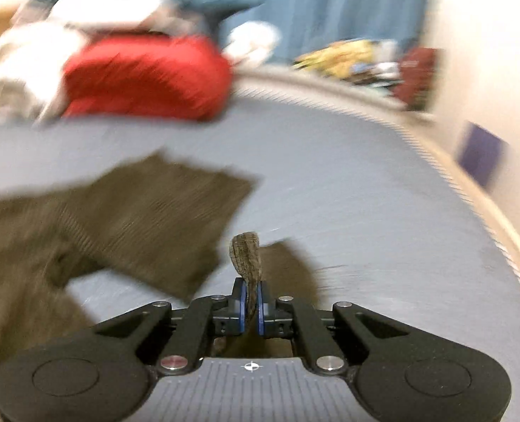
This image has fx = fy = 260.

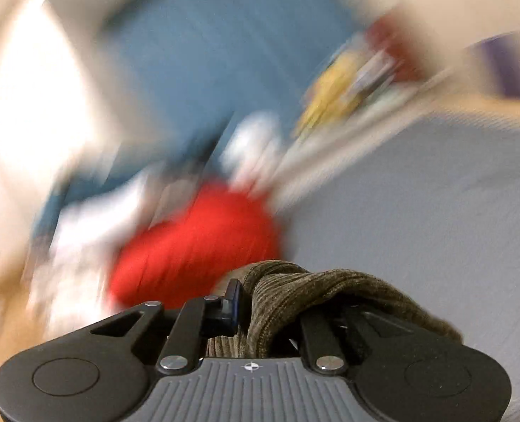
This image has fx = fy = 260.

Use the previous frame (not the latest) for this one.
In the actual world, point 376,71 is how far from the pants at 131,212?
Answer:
145.0cm.
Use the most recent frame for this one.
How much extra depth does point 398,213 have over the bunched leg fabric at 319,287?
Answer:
48.5cm.
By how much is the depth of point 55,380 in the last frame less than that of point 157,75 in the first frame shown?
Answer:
61.6cm.
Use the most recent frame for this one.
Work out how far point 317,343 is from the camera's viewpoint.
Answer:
6.3cm.
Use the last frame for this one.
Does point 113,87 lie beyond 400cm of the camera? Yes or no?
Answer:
No.
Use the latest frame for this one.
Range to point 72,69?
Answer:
134.0cm.
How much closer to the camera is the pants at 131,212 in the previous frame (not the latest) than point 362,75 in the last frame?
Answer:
78.8cm.
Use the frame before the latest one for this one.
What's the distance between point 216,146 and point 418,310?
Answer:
55.3cm.
